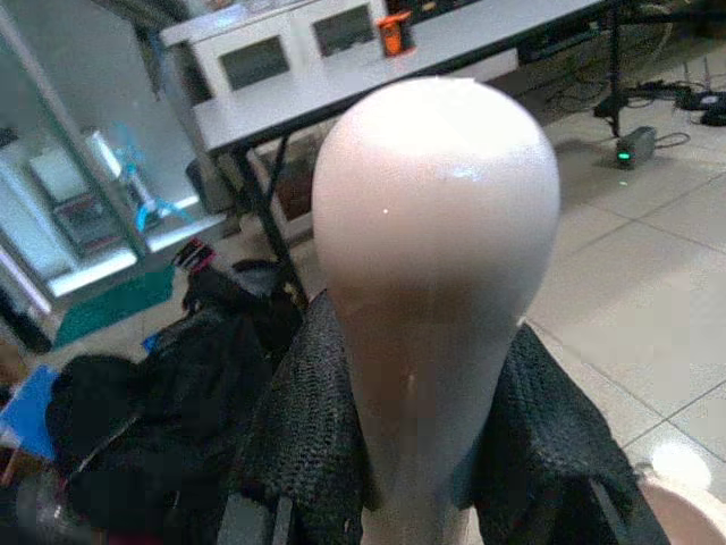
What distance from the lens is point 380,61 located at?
999 millimetres

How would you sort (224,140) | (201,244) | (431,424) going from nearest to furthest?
(431,424) → (224,140) → (201,244)

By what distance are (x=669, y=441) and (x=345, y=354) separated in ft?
3.078

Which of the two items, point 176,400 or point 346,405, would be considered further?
point 176,400

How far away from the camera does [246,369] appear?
957 millimetres

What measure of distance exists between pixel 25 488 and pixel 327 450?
0.962m

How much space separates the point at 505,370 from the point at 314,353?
0.026m

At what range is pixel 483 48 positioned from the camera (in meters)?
0.848

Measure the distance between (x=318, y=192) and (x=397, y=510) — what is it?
0.051 m

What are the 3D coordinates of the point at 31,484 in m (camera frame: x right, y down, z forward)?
(-0.559, 0.351, 0.773)

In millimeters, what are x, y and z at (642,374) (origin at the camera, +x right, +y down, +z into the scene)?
(543, 196, 900)

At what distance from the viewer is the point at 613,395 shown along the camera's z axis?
88.4 cm

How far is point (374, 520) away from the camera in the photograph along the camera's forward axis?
0.079 metres

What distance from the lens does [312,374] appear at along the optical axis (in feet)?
0.209

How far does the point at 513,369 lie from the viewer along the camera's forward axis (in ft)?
0.204

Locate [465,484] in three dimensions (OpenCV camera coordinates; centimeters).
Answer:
(1.5, 3.1, 6.8)

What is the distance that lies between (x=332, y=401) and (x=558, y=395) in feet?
0.096

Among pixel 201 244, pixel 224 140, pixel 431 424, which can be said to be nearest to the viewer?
pixel 431 424

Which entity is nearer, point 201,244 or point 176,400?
point 176,400

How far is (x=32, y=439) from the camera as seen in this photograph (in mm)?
805

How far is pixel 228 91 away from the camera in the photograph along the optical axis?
1460 mm

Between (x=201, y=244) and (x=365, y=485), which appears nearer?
(x=365, y=485)
